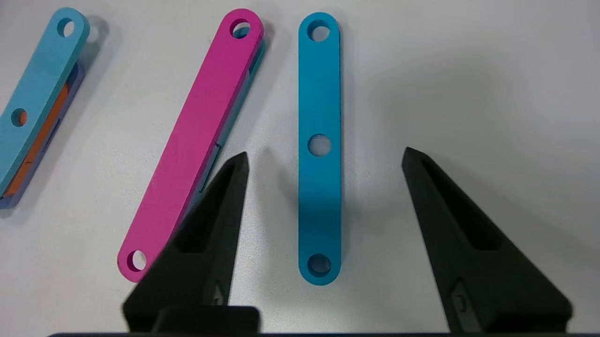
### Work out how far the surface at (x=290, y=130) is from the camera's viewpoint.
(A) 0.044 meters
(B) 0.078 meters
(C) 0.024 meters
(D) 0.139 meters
(D)

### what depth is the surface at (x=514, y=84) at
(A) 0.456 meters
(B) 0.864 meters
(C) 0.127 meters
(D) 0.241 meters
(C)

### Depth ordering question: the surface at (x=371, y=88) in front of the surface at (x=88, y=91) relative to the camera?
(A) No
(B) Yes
(B)

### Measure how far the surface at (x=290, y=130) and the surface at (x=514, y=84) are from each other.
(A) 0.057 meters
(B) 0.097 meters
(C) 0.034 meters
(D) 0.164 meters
(B)

